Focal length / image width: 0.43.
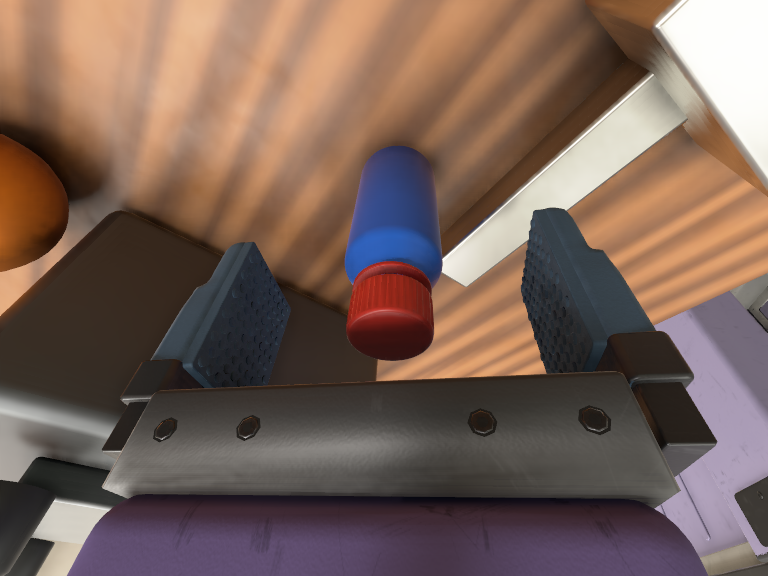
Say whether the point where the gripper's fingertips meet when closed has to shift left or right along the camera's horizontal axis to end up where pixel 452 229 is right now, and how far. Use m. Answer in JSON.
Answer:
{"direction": "right", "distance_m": 0.029}

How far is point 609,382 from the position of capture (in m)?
0.06

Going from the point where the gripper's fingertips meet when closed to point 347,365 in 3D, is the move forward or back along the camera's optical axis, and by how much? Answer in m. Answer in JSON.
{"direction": "forward", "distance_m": 0.063}

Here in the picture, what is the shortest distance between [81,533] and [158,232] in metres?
0.17

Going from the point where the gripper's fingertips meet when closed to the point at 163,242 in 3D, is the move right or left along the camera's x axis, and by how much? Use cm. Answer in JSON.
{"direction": "left", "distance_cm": 11.1}

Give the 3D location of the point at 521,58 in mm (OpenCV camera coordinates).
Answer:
(47, -79, 120)

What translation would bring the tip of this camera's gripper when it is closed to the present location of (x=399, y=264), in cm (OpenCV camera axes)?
(0.1, 0.1, -3.4)

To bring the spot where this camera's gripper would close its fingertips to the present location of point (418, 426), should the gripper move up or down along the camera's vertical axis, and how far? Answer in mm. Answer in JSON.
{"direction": "down", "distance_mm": 32}

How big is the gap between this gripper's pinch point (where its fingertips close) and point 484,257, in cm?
5.2

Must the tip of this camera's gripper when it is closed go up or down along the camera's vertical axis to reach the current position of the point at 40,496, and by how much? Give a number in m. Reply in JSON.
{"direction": "down", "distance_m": 0.080}

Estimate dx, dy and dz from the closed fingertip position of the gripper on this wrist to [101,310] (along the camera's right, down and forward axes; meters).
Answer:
(-0.116, 0.017, 0.007)

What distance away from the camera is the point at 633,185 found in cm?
15.0

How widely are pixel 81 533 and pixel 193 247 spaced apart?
0.566 feet

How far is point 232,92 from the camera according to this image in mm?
132

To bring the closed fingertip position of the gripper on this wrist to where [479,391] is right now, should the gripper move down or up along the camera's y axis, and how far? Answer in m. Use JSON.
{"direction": "down", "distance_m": 0.027}

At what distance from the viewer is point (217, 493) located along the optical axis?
0.200 ft

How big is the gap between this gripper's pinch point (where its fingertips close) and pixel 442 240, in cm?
4.8

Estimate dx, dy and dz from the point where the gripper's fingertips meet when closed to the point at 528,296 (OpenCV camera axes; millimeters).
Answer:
(47, 11, -9)

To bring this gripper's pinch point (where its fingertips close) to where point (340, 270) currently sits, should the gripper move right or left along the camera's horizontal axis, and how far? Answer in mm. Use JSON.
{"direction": "left", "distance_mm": 28}

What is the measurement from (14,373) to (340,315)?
0.450 feet
